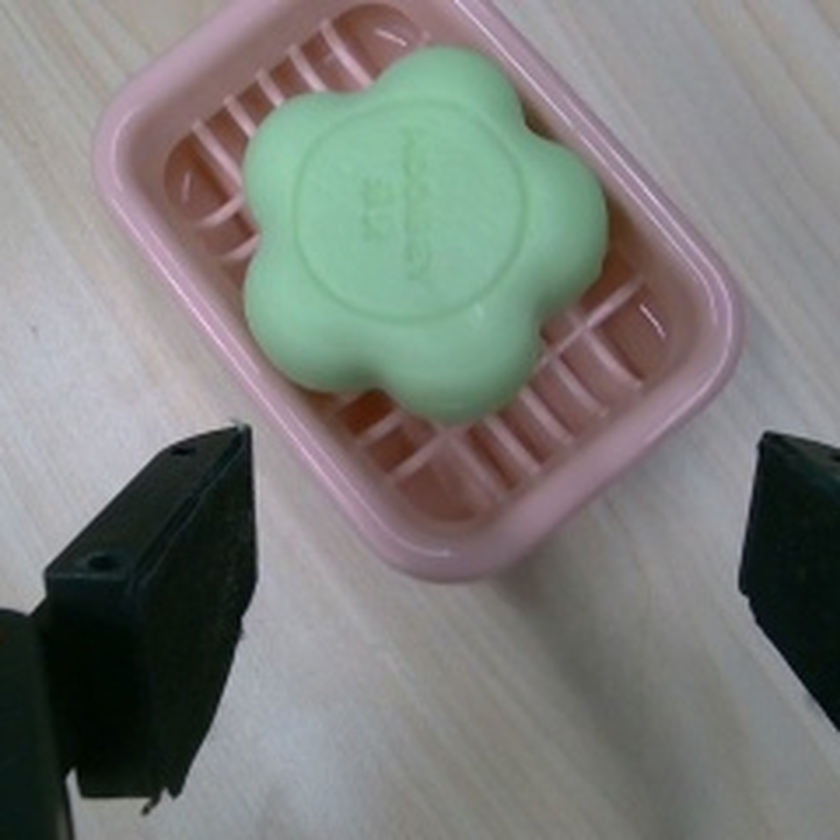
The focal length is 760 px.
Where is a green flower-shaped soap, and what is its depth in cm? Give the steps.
Position in the image: (428, 215)
Opposite edges: (427, 50), (427, 414)
Span in the image = 414 - 50 = 364 px
Real span ≈ 6.4 cm
Depth = focal length * real span / span in the image = 760 * 6.4 / 364 = 13.4 cm
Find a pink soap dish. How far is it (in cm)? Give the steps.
Position in the image: (456, 495)
Opposite edges: (250, 384), (579, 106)
Span in the image = sqrt((579 - 250)^2 + (384 - 106)^2) = 431 px
Real span ≈ 8.3 cm
Depth = focal length * real span / span in the image = 760 * 8.3 / 431 = 14.6 cm
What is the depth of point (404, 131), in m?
0.128
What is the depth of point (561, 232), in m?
0.126
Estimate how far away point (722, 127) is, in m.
0.176
